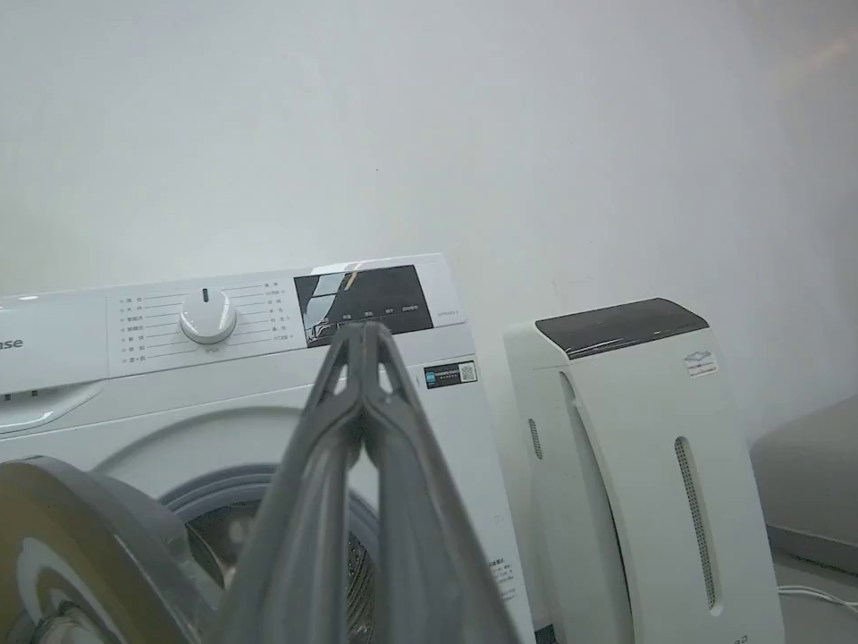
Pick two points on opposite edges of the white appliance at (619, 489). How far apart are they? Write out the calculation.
Physical size ≈ 40.4 cm
Opposite edges: (536, 506), (750, 464)
Size in pixels = sqrt((750 - 536)^2 + (506 - 464)^2) = 218 px
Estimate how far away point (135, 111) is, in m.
0.996
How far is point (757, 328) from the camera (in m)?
1.290
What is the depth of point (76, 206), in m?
0.941
